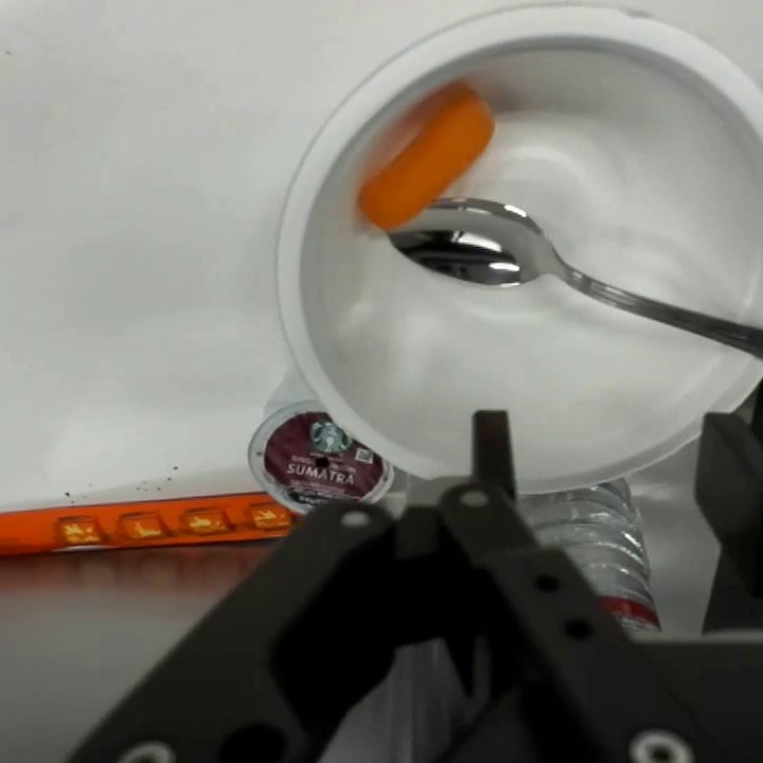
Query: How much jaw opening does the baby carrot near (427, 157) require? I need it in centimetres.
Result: I'd put it at 1.8 centimetres.
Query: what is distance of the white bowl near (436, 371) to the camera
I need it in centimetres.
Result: I'd estimate 29.1 centimetres.
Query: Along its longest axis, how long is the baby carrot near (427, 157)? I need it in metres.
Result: It comes to about 0.051 metres.
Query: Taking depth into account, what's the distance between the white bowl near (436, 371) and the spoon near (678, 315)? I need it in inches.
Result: My estimate is 3.5 inches.
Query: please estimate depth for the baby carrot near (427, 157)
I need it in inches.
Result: Somewhere near 9.4 inches.
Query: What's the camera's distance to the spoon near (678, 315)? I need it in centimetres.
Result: It's roughly 26.2 centimetres from the lens.
